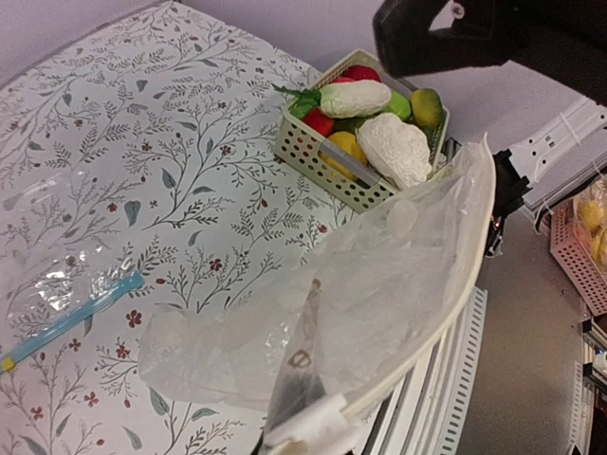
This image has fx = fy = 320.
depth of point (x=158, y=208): 34.5 cm
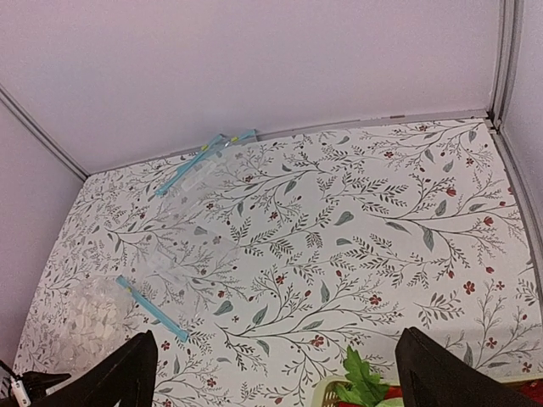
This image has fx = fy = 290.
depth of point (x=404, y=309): 32.1 cm
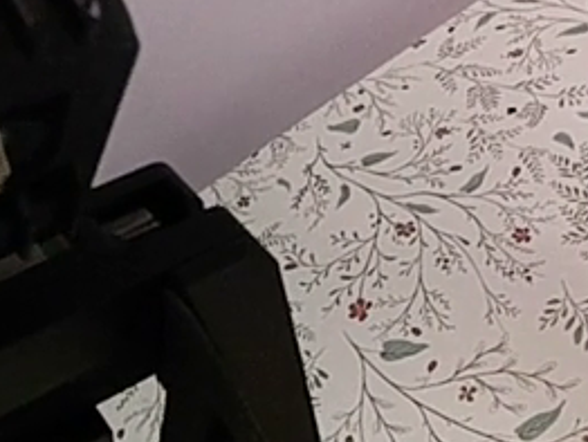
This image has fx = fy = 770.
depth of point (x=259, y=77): 74.5 cm
